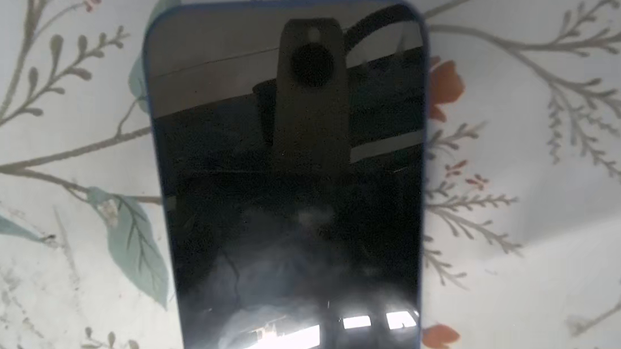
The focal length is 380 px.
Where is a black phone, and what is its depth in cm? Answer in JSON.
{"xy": [287, 88], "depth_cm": 10.3}
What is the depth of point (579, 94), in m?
0.107
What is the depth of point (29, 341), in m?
0.122
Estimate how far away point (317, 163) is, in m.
0.108
